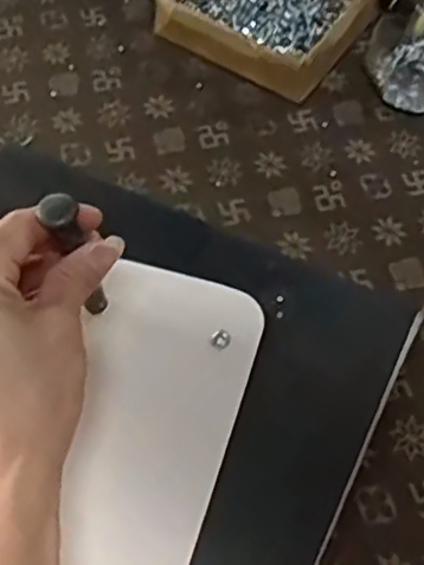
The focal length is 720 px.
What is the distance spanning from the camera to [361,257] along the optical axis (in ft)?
1.518

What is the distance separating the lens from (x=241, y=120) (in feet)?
1.693

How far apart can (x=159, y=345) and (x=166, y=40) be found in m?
0.250

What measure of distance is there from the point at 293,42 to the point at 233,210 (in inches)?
5.87

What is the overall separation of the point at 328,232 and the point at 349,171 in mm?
53

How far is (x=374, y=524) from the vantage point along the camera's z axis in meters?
0.377

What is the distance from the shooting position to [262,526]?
0.369 metres

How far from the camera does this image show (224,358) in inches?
16.23

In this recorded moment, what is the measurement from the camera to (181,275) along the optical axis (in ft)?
1.449

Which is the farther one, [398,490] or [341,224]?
[341,224]

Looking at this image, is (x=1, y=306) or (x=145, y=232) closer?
(x=1, y=306)

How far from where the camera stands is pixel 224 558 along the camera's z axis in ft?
1.183

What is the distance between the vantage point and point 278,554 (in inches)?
14.34

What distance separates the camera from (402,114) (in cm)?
52.0

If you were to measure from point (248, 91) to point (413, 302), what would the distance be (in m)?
0.198

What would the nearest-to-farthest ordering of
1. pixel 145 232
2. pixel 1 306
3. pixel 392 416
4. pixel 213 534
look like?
1. pixel 1 306
2. pixel 213 534
3. pixel 392 416
4. pixel 145 232

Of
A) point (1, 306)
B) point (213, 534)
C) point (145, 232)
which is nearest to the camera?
point (1, 306)

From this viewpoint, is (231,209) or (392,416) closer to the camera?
(392,416)

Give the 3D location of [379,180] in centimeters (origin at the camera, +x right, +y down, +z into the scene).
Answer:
(11.3, -6.9, 49.1)

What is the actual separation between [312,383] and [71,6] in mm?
356

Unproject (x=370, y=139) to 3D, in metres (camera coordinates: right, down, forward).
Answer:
(0.111, -0.100, 0.511)

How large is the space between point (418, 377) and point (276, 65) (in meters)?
0.233

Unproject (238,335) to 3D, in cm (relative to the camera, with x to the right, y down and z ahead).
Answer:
(1.6, 3.1, 42.0)
